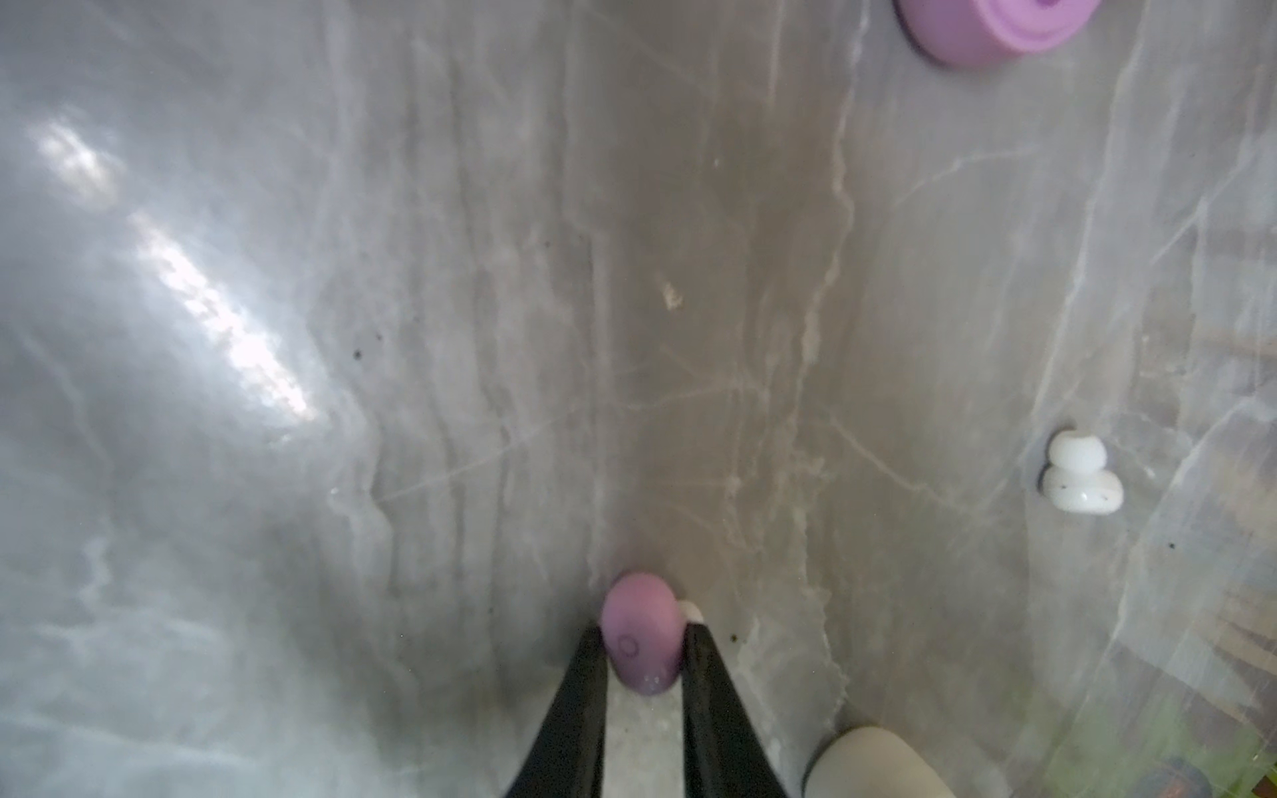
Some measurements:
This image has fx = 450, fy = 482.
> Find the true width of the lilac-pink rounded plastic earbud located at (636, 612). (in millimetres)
16 millimetres
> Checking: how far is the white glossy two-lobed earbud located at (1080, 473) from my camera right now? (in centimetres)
12.9 centimetres
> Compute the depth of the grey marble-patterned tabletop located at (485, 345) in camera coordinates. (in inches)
2.9 inches
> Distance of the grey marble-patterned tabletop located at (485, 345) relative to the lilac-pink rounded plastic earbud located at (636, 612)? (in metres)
0.054 metres
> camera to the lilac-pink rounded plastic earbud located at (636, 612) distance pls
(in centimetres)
8.6 centimetres
